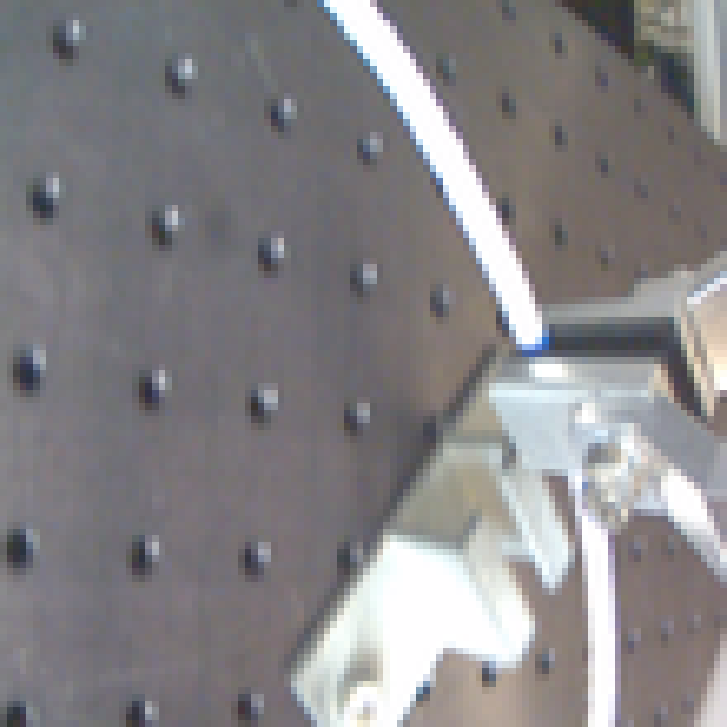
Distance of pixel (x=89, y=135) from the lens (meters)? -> 0.124 meters
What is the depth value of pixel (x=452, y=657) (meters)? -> 0.173 meters
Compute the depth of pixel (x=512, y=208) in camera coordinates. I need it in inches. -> 7.7 inches
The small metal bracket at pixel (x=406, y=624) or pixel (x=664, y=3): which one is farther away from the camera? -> Pixel (x=664, y=3)
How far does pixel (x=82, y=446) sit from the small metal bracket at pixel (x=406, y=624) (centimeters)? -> 8.1 centimeters
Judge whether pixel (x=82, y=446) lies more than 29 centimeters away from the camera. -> No
